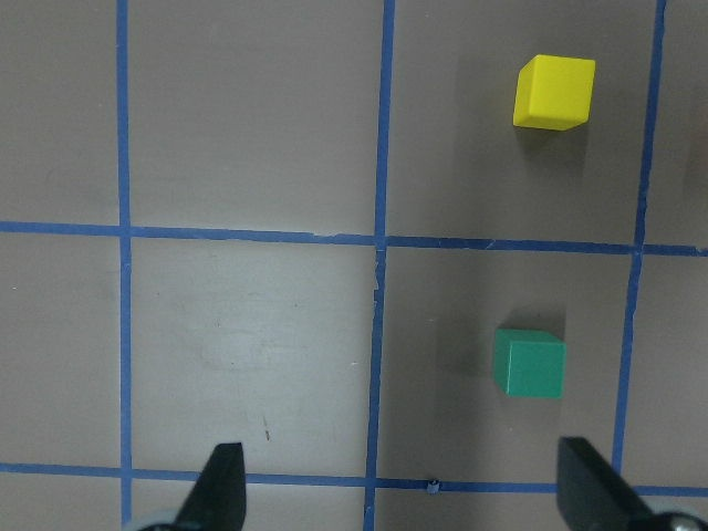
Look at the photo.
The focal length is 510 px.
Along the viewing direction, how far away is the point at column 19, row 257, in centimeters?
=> roughly 48.3 cm
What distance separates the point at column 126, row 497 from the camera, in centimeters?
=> roughly 50.8 cm
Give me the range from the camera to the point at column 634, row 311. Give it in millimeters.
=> roughly 489 mm
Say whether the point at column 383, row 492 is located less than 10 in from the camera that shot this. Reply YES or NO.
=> NO
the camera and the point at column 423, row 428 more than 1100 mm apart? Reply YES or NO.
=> NO
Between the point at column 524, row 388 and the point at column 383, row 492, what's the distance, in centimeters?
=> roughly 18.0 cm
